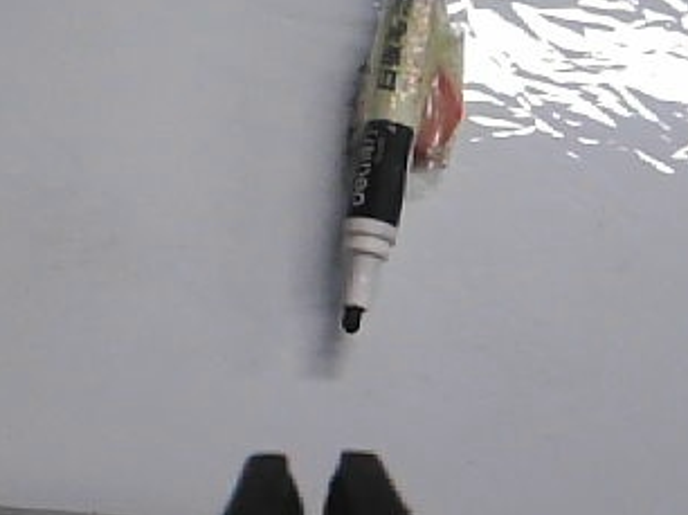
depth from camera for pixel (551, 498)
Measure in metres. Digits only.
0.292

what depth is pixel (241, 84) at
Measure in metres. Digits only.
0.320

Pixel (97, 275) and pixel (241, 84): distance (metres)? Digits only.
0.069

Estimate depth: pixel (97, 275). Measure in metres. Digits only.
0.299

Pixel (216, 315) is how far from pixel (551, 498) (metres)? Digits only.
0.100

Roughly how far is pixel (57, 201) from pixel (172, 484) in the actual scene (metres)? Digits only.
0.084

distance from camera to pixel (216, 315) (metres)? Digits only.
0.298

